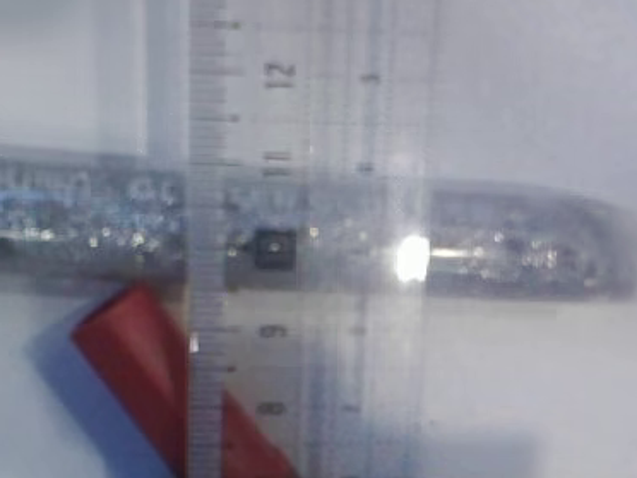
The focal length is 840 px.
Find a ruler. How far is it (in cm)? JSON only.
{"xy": [310, 35], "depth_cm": 10.9}
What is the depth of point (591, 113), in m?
0.117
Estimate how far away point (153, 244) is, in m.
0.112
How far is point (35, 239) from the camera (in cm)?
10.9
